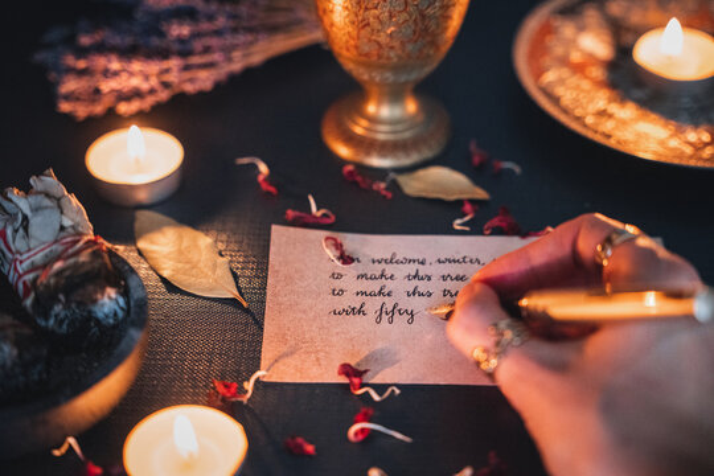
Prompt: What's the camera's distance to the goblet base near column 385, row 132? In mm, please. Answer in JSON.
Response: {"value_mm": 445}

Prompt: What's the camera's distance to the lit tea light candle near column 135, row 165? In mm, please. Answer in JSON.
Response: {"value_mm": 412}

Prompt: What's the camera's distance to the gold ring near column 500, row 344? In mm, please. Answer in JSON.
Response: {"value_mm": 329}

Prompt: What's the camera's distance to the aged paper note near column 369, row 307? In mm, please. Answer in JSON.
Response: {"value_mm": 373}

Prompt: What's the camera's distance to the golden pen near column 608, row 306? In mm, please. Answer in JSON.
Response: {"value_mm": 311}

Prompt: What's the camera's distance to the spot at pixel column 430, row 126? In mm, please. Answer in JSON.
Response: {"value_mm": 452}

